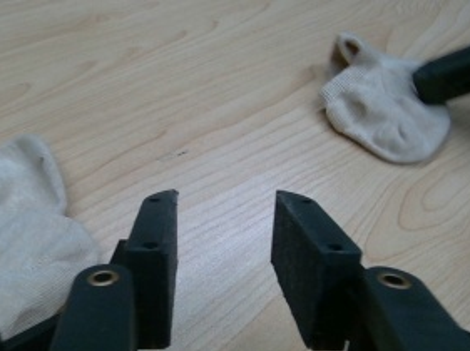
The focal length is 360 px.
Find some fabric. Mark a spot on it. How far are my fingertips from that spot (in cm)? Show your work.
Where the fingertips would meet: at (223, 221), depth ~ 11.2 cm
Fabric: at (378, 112), depth ~ 22.1 cm
Forward = object depth - fingertip depth = 22.1 - 11.2 = 10.9 cm
Right of the fingertips ~ 10.6 cm
Down from the fingertips ~ -6.0 cm
Total distance = sqrt(forward**2 + right**2 + down**2) = sqrt(10.9**2 + 10.6**2 + (-6.0)**2) = 16.3 cm
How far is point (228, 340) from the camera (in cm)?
14.4
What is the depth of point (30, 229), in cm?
15.5
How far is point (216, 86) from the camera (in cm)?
25.2
